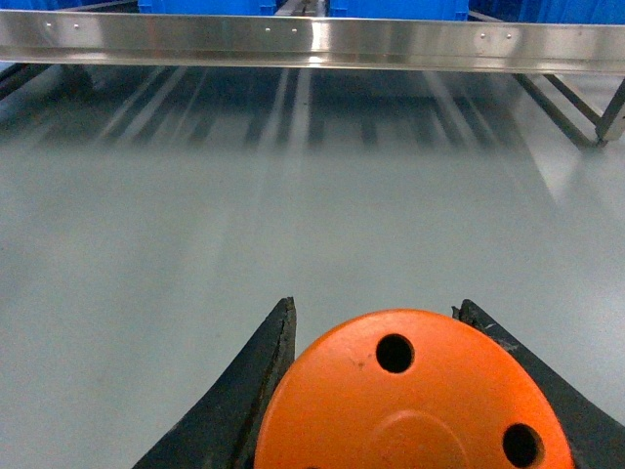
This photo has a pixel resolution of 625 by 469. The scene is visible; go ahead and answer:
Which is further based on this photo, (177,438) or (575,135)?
(575,135)

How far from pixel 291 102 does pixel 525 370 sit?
1390 mm

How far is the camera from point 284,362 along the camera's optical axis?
80 millimetres

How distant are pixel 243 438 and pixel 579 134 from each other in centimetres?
144.8

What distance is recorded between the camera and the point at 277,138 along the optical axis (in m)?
1.17

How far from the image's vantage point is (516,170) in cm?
105.6

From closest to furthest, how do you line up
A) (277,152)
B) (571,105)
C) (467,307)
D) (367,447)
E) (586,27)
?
1. (367,447)
2. (467,307)
3. (586,27)
4. (277,152)
5. (571,105)

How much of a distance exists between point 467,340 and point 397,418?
0.02 meters

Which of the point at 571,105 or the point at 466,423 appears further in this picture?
the point at 571,105

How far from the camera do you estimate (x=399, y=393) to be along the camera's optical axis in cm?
6.2

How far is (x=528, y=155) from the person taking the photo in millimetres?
1108

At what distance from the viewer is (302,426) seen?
6.0 centimetres

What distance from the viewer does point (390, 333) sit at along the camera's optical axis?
2.63 inches

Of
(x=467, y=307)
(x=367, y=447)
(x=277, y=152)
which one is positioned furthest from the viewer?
(x=277, y=152)

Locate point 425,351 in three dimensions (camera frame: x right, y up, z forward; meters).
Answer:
(0.018, -0.018, 0.065)

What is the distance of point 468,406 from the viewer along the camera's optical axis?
0.06 m

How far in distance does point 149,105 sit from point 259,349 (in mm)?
1485

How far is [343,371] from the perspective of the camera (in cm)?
6.4

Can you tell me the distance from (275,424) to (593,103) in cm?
168.3

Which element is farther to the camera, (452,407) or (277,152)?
(277,152)

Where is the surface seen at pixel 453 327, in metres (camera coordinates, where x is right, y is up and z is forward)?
(0.023, -0.015, 0.067)

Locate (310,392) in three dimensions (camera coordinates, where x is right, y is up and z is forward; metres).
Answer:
(-0.001, -0.024, 0.063)

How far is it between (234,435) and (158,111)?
1.44m
